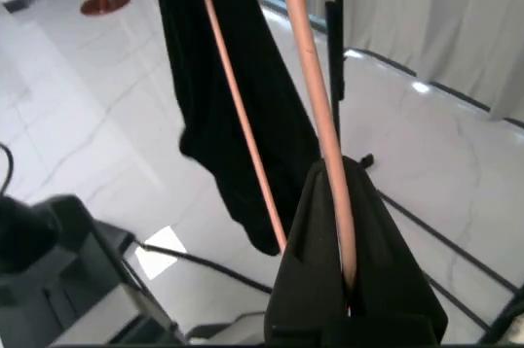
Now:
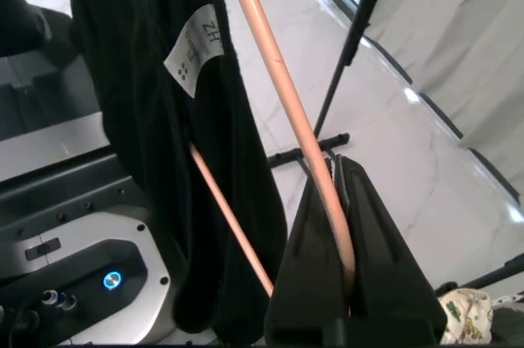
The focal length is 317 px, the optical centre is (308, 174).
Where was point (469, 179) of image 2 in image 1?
[515, 150]
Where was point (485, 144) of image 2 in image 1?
[517, 109]
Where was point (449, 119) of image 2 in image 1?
[469, 96]
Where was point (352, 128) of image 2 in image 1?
[373, 145]
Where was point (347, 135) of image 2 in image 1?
[370, 156]
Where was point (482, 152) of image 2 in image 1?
[518, 117]
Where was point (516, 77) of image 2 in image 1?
[522, 31]
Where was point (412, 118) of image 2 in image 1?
[429, 109]
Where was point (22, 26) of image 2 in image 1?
[38, 234]
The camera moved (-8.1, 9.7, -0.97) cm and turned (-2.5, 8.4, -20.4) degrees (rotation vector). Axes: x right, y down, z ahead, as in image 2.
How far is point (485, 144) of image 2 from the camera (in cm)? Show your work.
Same point in image 1: (517, 109)
Lens distortion: small
Without the rotation = (517, 109) rotated by (2.5, -8.4, 20.4) degrees = (468, 164)
Parallax in y = 164 - 144 = 20 px
Pixels from centre = 164 - 174 = -10 px
Depth = (focal length × move down - pixels from centre × move ahead) / parallax = (317 × 9.7 - (-10) × (-0.97)) / 20 = (3074.9 - 9.7) / 20 = 3065.2 / 20 = 153.3 cm
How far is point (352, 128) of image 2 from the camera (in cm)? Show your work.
Same point in image 1: (373, 145)
Lens distortion: small
Without the rotation = (373, 145) rotated by (2.5, -8.4, 20.4) degrees = (335, 148)
Parallax in y = 148 - 128 = 20 px
Pixels from centre = 148 - 174 = -26 px
Depth = (focal length × move down - pixels from centre × move ahead) / parallax = (317 × 9.7 - (-26) × (-0.97)) / 20 = (3074.9 - 25.22) / 20 = 3049.68 / 20 = 152.5 cm
